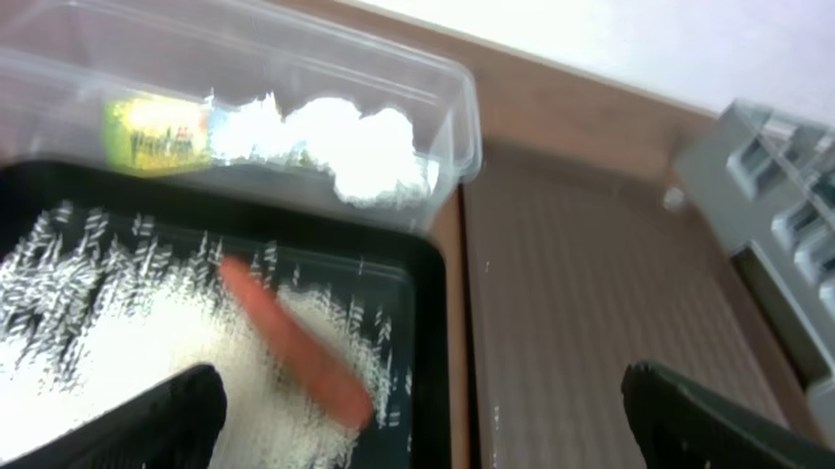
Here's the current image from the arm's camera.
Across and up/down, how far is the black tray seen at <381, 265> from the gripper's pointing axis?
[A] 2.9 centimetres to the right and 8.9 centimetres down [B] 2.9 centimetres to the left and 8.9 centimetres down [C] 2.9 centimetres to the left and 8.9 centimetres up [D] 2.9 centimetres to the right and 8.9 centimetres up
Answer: B
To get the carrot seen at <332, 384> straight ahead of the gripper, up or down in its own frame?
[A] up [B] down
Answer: B
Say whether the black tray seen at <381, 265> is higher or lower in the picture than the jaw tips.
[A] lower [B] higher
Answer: B
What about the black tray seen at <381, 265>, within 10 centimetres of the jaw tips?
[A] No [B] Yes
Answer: A
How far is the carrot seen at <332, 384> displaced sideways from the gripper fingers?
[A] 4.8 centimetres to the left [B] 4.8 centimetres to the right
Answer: A
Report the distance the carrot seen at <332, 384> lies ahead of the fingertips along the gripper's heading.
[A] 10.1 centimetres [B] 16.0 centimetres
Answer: A
